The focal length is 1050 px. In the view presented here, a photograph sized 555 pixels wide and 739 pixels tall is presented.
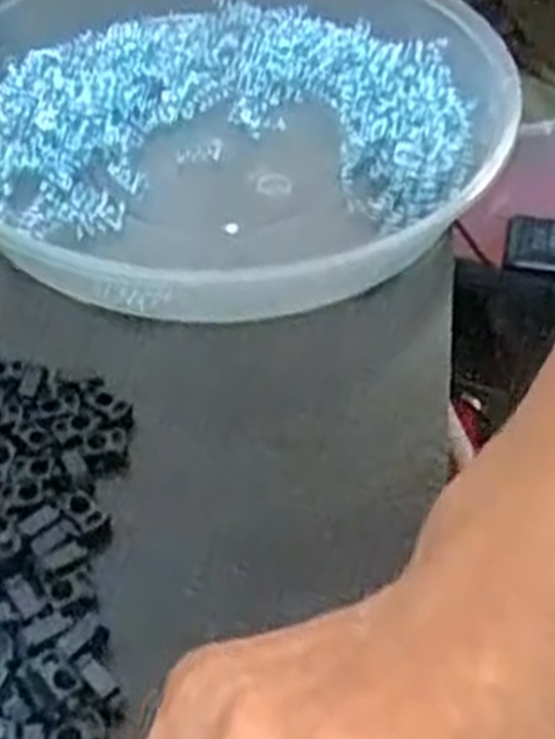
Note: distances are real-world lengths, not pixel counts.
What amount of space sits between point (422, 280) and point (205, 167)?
0.341 ft

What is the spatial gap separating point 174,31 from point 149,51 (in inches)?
0.92

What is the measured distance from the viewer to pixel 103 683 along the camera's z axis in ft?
0.891

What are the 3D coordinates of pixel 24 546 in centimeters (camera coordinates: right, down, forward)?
(-7.1, 4.9, 29.5)

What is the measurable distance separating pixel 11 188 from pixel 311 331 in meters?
0.133

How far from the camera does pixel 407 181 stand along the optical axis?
1.339 feet

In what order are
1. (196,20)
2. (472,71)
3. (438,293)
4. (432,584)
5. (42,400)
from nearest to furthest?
(432,584), (42,400), (438,293), (472,71), (196,20)

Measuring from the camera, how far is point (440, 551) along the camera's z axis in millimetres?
210

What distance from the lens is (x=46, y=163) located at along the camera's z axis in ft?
1.359

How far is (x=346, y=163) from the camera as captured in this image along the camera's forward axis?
422 millimetres

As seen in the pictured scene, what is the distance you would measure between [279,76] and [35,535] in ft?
0.815

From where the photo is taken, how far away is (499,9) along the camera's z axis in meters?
0.818

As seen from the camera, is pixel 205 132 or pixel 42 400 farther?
pixel 205 132

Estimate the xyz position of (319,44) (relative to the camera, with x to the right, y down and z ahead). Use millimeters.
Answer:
(19, -148, 469)

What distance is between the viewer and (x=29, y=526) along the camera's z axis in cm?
30.3

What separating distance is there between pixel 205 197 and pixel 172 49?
0.095 m

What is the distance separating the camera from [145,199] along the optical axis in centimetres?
41.0

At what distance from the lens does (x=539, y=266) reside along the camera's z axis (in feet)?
2.217

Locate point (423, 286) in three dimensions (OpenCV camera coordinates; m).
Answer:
(0.053, -0.030, 0.382)

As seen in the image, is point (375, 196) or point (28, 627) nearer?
point (28, 627)

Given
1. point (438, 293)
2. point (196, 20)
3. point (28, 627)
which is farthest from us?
point (196, 20)

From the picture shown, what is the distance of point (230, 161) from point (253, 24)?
0.314 ft

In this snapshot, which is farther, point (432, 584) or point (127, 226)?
point (127, 226)
